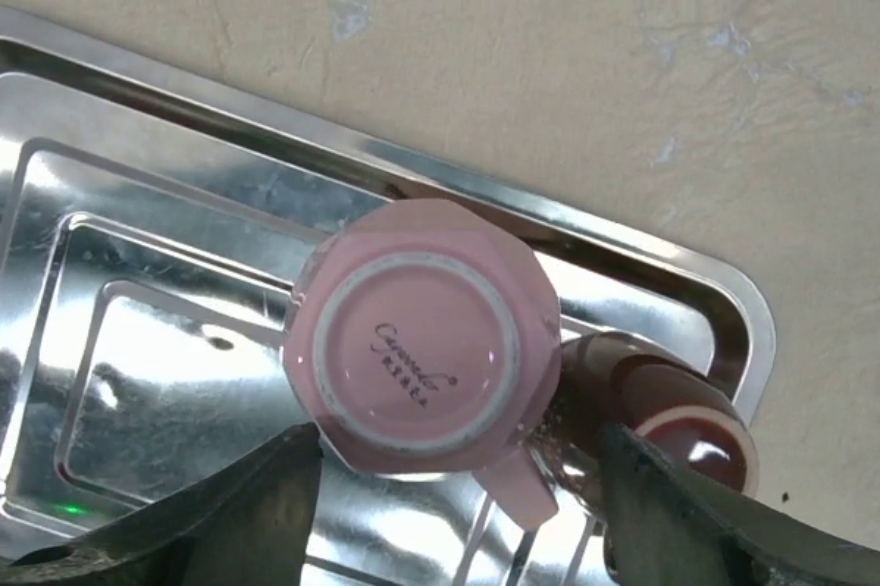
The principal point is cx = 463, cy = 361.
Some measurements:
Hey, could you tell me where the pink mug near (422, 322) sits relative to the gripper camera? Give me x, y, z in m, with the axes defined as x forward, y left, z up.
(0.146, 0.009, 0.009)
